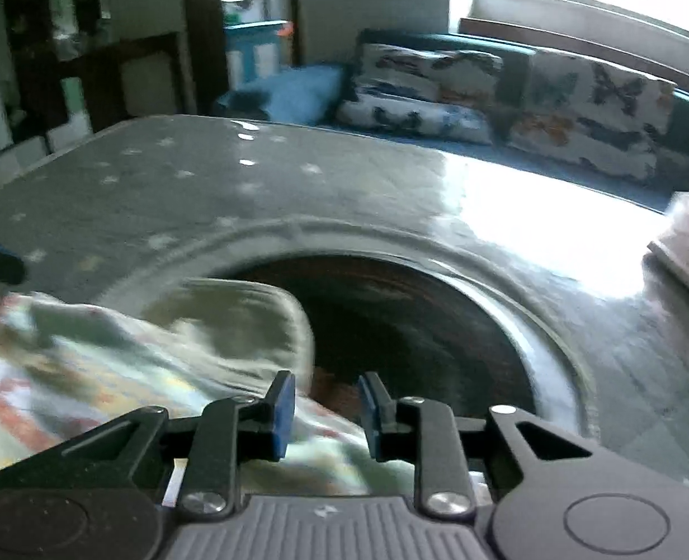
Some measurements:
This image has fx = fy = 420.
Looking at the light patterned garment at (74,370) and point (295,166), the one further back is point (295,166).
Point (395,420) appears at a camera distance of 0.096 m.
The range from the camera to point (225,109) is 1.330 m.
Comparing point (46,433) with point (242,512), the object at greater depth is point (46,433).
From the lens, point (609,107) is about 1.231 m away.
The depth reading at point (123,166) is 0.450 m.
